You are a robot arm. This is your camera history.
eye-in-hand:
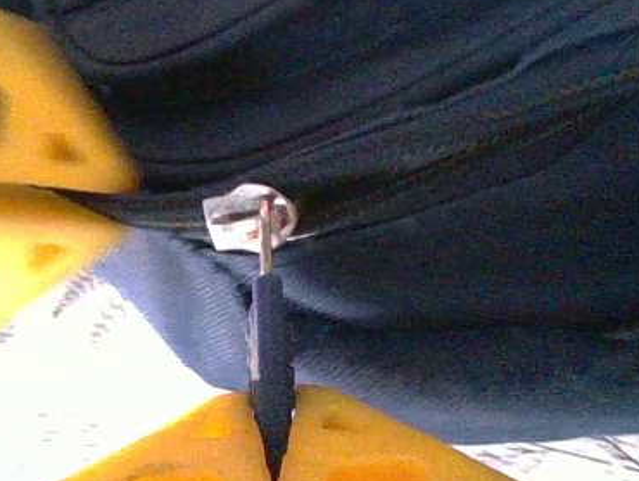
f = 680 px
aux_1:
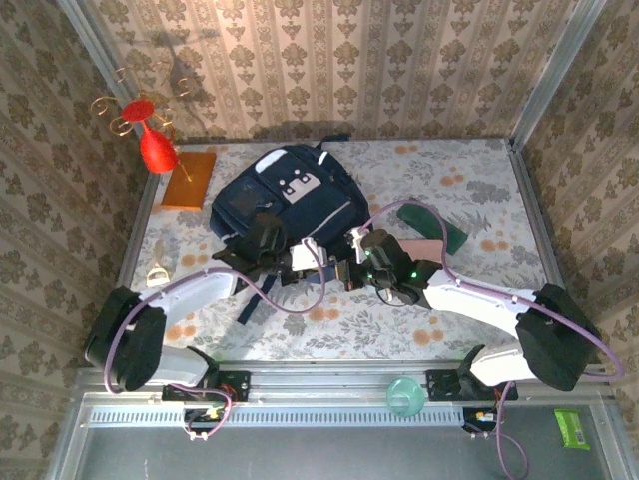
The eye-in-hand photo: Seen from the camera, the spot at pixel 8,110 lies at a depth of nine centimetres.
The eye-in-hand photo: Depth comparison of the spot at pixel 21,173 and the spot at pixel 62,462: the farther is the spot at pixel 62,462.
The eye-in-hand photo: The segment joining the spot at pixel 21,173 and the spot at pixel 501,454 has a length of fourteen centimetres.
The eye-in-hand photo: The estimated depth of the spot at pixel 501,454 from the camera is nineteen centimetres.
